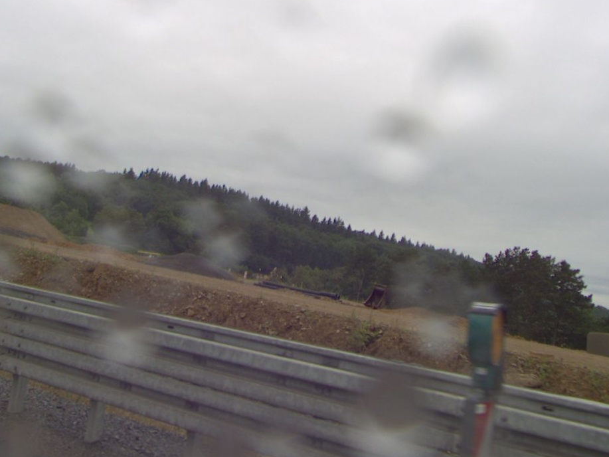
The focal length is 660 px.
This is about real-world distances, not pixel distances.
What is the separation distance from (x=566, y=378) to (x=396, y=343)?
287 cm

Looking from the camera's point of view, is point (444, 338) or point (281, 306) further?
point (281, 306)

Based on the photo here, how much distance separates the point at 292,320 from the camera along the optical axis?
13.4m

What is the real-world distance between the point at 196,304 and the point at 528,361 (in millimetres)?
7024

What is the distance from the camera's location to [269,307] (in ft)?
45.7

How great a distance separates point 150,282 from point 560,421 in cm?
953

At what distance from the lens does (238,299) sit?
1452cm

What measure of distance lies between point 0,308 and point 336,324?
320 inches

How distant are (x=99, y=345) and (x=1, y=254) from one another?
13.8 m

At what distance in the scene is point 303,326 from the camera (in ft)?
43.4

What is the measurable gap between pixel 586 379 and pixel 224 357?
26.7ft

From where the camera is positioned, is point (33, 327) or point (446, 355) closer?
point (33, 327)

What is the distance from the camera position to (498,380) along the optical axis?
1113 centimetres

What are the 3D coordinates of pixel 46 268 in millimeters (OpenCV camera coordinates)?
(-6875, 1025, 16908)

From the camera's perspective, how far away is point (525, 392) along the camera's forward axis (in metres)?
3.58

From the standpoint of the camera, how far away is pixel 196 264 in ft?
115

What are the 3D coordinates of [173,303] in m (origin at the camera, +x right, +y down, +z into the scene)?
(-3.05, 1.68, 14.84)

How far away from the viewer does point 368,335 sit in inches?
501

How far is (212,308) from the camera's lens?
1433 centimetres

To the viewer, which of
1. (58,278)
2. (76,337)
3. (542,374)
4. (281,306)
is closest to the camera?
(76,337)

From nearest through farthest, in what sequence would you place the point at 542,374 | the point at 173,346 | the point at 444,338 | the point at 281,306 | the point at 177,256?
the point at 173,346 < the point at 542,374 < the point at 444,338 < the point at 281,306 < the point at 177,256

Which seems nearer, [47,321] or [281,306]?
[47,321]

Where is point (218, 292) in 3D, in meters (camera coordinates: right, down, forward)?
(-1.98, 1.43, 14.85)
